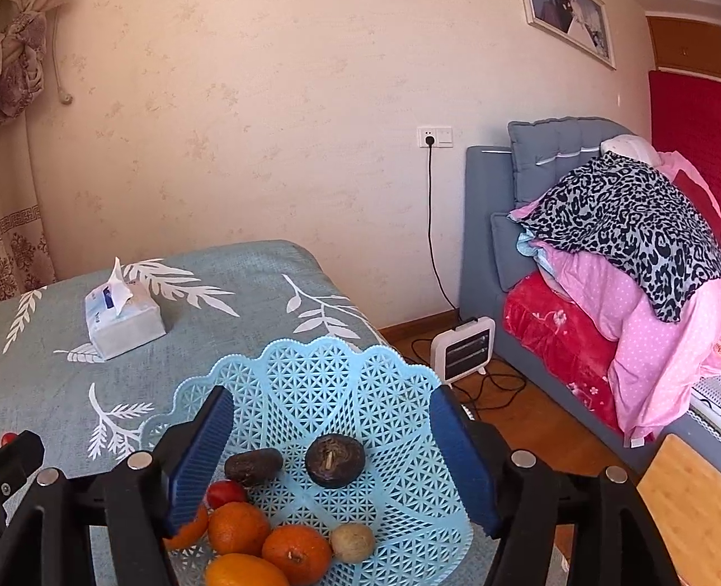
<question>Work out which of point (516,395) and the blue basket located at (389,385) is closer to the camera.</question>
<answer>That's the blue basket located at (389,385).</answer>
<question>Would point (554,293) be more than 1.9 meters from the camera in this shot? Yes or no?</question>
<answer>No</answer>
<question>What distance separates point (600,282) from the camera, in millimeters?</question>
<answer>I'd say 969 millimeters.</answer>
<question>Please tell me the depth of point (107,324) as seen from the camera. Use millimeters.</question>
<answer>Estimated at 313 millimeters.</answer>
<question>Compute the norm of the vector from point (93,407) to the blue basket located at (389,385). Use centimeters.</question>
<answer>They're about 29.3 centimeters apart.</answer>
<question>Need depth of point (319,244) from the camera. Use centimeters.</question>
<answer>Roughly 130.8 centimeters.</answer>
